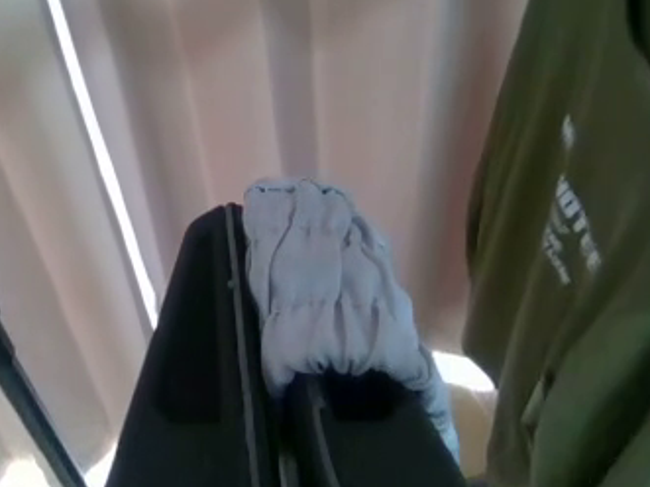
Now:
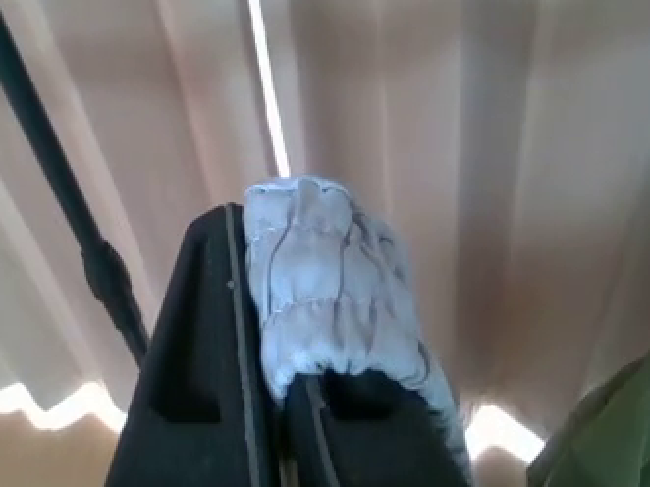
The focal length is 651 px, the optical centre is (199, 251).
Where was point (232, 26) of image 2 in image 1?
[33, 26]
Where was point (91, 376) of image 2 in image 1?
out of view
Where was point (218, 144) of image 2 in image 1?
[33, 165]
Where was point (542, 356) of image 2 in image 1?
hidden
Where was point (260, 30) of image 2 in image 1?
[65, 25]
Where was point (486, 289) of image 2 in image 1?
hidden
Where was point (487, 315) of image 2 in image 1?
hidden
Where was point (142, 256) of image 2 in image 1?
out of view
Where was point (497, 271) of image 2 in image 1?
hidden
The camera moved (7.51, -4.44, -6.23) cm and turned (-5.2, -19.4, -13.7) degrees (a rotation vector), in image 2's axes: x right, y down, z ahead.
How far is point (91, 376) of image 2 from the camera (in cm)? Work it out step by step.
Match in image 1: out of view, so can't triangulate
Depth by eye ≈ 135.0 cm
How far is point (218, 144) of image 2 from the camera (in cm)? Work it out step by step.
Match in image 1: (33, 165)
Lens distortion: small
With the camera's turn undone = (33, 165) rotated by (5.2, 19.4, 13.7) degrees = (286, 96)
Disparity in x = 286 - 218 = 68 px
Pixels from centre = 286 - 199 = 87 px
Depth = (focal length × move right - pixels from centre × move ahead) / disparity = (651 × 7.51 - 87 × (-6.23)) / 68 = (4889.01 - (-542.01)) / 68 = 5431.02 / 68 = 79.9 cm
